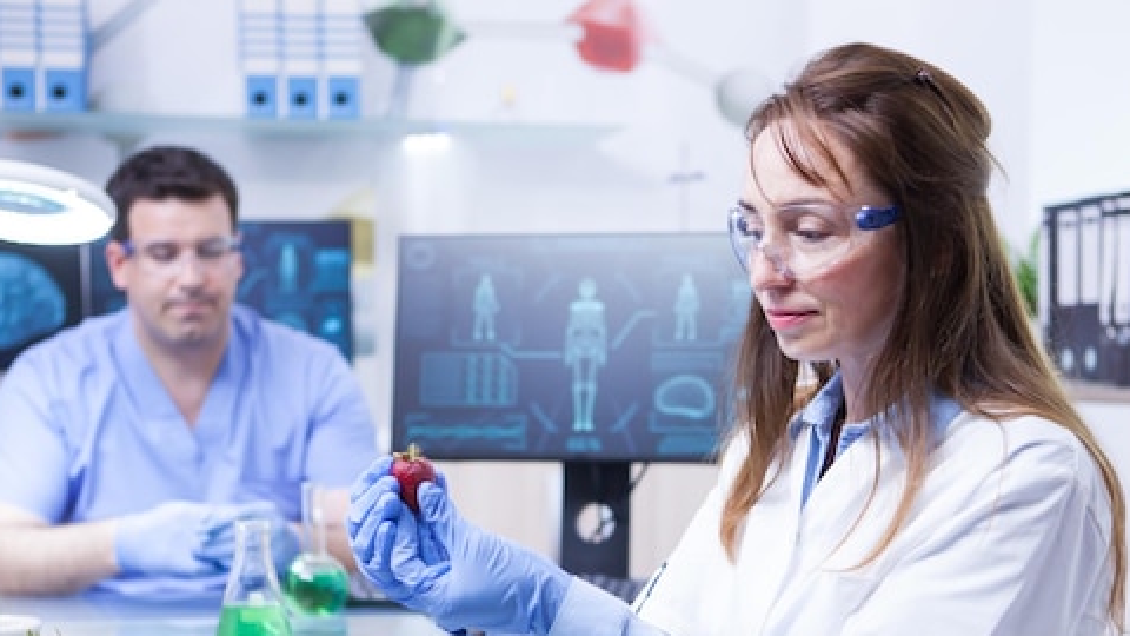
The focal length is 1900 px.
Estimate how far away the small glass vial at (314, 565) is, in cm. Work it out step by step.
Endpoints: (315, 485), (314, 618)
Real span ≈ 17.0 cm
Span in pixels = √((315 − 314)² + (618 − 485)²) = 133 px
Distance from the camera = focal length × real span / span in pixels = 1900 × 17.0 / 133 = 242.9 cm
